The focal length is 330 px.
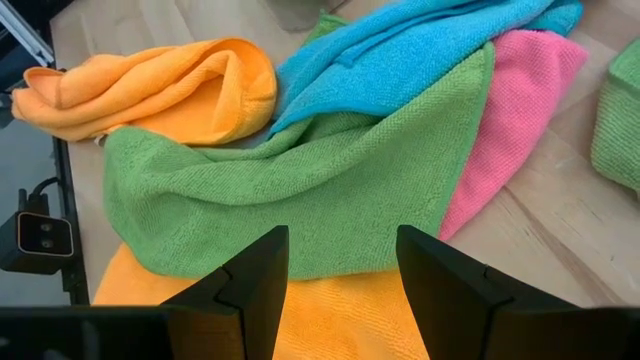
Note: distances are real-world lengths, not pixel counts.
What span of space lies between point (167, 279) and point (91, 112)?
0.200m

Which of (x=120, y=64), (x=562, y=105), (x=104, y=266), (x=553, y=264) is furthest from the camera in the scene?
(x=120, y=64)

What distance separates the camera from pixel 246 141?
0.887ft

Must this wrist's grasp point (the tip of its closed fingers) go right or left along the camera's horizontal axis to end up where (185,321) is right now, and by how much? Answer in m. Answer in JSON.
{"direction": "left", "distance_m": 0.026}

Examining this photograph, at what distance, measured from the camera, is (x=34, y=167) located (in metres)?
0.387

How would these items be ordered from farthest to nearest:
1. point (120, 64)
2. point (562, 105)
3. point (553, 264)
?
point (120, 64) > point (562, 105) > point (553, 264)

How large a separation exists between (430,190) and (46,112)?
1.278 ft

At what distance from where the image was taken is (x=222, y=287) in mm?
64

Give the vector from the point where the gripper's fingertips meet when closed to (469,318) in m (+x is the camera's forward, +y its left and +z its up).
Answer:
(-0.043, -0.021, -0.010)

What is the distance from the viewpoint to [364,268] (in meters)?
0.199

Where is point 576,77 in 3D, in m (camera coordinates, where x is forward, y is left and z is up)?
(0.215, -0.174, 0.070)

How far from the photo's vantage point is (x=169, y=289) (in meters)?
0.257

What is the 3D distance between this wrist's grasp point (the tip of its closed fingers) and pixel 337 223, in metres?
0.107

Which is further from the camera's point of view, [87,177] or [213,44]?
[87,177]

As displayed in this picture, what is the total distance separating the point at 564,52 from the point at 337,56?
138 mm

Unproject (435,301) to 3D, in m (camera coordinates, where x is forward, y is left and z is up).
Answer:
(0.080, -0.030, -0.030)

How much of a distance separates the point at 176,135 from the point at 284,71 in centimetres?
12.2

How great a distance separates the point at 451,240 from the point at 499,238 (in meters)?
0.027

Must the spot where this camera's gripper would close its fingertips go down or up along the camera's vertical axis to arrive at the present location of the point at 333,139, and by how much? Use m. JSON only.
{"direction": "up", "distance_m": 0.047}

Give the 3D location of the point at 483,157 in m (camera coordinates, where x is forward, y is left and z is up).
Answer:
(0.200, -0.104, 0.015)

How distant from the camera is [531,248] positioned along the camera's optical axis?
18.8 cm

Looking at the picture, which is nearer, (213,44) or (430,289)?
(430,289)

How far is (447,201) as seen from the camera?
7.44 inches

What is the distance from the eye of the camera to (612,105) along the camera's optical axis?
18.5cm

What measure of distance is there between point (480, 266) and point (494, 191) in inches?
5.63

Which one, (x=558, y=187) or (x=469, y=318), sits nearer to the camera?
(x=469, y=318)

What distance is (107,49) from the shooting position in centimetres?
42.8
